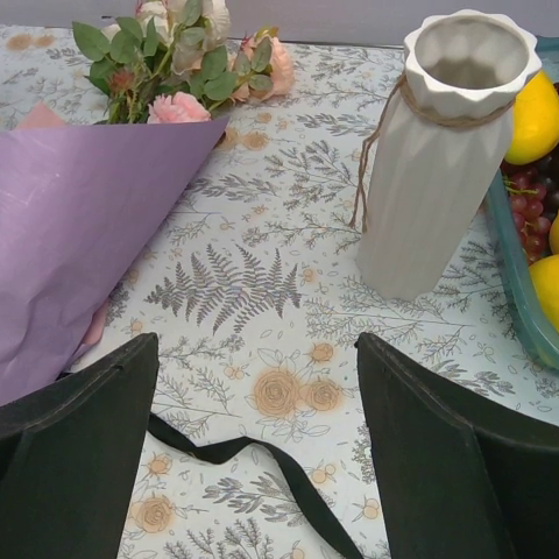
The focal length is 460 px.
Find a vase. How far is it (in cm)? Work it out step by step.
Location: (471, 58)
Endpoints: (381, 131), (492, 176)
Span in pixels = √((492 - 381)² + (176 - 131)²) = 120 px
Actual span ≈ 7.6 cm
Distance = focal length · actual span / span in pixels = 460 · 7.6 / 120 = 29.1 cm
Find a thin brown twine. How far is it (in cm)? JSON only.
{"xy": [462, 122], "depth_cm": 24.7}
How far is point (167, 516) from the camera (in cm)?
37.3
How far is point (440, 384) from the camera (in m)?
0.098
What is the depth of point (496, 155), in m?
0.272
